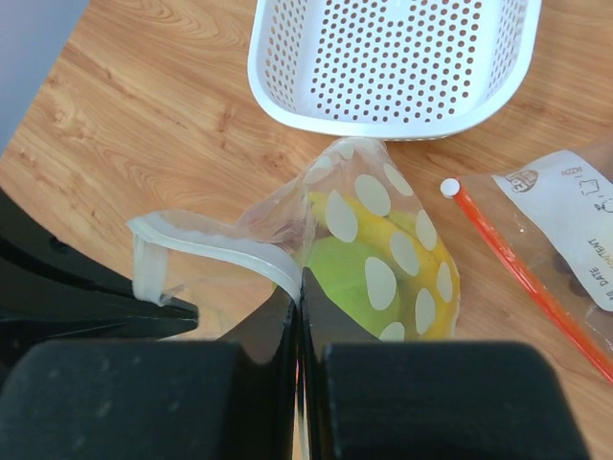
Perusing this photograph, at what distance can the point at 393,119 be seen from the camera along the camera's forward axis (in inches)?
15.05

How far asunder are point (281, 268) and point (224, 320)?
0.304 m

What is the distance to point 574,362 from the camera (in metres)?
0.311

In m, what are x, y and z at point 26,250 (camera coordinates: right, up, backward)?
(-0.106, -0.008, -0.140)

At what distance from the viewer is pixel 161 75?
1.614 ft

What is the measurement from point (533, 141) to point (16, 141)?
2.272 feet

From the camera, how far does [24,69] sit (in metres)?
0.575

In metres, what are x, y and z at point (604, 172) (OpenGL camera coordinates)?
(0.199, 0.037, -0.241)

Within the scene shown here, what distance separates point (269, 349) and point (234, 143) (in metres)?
0.398

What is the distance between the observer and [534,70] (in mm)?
351

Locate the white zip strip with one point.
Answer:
(219, 241)

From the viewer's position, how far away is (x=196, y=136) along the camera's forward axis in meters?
0.461

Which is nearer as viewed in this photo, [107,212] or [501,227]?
[501,227]

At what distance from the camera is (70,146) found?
0.525 metres

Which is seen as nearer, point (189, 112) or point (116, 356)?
point (116, 356)

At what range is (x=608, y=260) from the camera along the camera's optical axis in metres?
0.232

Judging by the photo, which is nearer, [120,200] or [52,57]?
[120,200]

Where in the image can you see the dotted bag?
(377,259)

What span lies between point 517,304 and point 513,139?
0.505 ft
